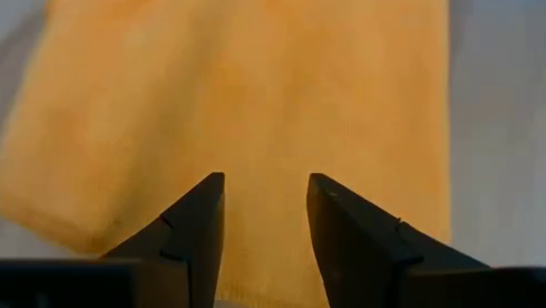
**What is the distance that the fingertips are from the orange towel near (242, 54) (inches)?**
about 3.0 inches

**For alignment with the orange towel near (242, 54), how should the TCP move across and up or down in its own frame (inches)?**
0.3 inches left / 1.2 inches up

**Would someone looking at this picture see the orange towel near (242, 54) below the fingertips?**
no

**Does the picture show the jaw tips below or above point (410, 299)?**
above

